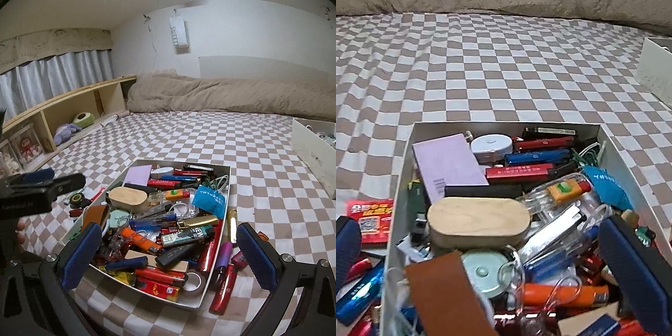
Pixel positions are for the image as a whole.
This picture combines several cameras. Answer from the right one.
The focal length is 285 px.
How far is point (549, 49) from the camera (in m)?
0.72
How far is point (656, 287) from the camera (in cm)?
6.3
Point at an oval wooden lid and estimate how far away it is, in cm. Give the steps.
Position in the image: (478, 221)
Endpoints: (427, 223), (529, 225)
Span in pixels = √((529 − 427)² + (225 − 223)²) = 102 px
Physical span ≈ 9.0 cm
Depth = focal length × physical span ÷ span in pixels = 285 × 9.0 ÷ 102 = 25.1 cm
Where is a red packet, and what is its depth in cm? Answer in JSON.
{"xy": [371, 221], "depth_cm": 28.8}
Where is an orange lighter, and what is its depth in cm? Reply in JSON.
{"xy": [566, 293], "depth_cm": 20.1}
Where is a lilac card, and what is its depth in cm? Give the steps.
Position in the image: (448, 165)
Endpoints: (420, 174), (475, 156)
Span in pixels = √((475 − 420)² + (174 − 156)²) = 58 px
Physical span ≈ 6.5 cm
Depth = focal length × physical span ÷ span in pixels = 285 × 6.5 ÷ 58 = 31.9 cm
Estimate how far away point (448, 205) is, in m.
0.25
